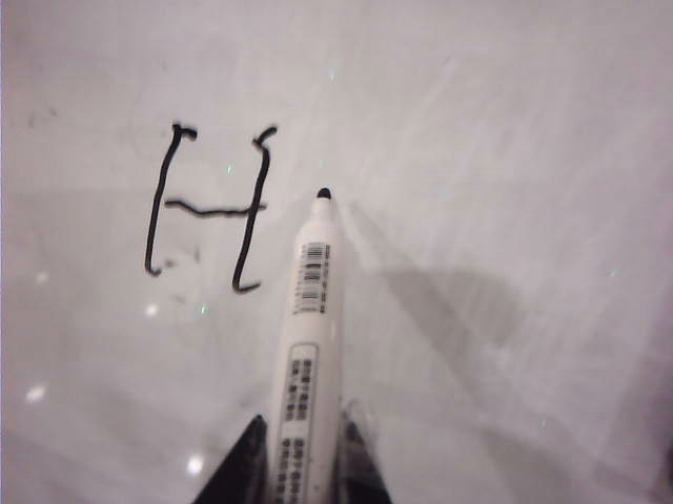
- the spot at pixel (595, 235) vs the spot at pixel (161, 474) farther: The spot at pixel (161, 474)
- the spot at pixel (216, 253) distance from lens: 19.0 cm
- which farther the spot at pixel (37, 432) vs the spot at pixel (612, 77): The spot at pixel (37, 432)
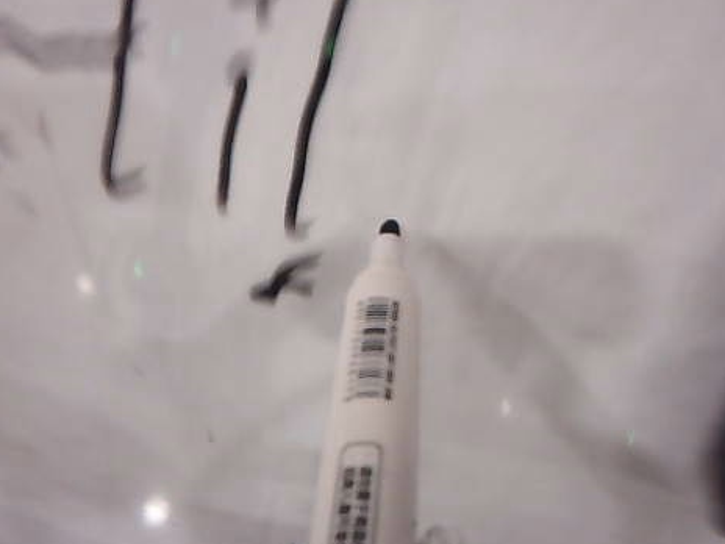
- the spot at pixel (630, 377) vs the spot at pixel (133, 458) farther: The spot at pixel (133, 458)
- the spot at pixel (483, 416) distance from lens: 18.9 cm
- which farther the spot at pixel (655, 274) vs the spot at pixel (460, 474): The spot at pixel (460, 474)
